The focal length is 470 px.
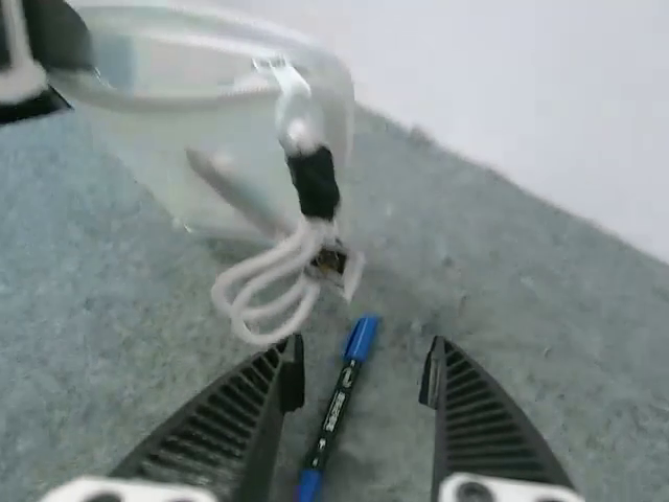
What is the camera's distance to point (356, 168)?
428 mm

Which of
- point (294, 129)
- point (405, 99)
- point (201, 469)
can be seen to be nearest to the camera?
point (201, 469)

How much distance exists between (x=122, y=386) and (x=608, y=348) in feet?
0.981

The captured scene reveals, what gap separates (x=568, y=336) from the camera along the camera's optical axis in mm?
309

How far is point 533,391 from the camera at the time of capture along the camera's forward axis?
0.279 metres

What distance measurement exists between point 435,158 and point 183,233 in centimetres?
23.9

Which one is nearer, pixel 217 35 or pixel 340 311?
pixel 217 35

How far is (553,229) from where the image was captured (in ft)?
1.261

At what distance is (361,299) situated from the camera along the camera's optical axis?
1.055ft

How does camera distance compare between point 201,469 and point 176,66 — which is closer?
point 201,469

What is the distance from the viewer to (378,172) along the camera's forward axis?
0.426 metres

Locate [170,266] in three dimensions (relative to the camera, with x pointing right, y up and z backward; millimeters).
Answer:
(-122, -10, -335)

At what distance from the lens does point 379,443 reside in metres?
0.253

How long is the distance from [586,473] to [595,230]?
21.0 cm

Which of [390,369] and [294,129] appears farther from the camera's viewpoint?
[390,369]

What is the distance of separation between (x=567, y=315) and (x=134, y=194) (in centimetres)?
34.2

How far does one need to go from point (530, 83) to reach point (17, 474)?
17.31 inches

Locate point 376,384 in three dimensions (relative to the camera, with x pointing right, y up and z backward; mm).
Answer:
(20, -78, -277)

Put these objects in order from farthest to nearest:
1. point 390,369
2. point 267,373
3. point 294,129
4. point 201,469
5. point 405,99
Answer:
point 405,99
point 390,369
point 294,129
point 267,373
point 201,469

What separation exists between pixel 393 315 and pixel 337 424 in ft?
0.279

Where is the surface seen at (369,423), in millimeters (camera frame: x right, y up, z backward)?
(14, -95, -261)

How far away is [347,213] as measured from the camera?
1.257 ft

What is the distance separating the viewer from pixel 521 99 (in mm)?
407
